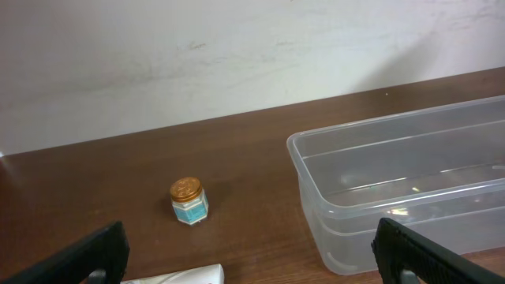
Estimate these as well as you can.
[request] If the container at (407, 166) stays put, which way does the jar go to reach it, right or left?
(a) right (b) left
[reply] (a) right
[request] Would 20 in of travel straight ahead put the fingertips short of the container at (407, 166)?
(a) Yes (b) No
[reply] (b) No
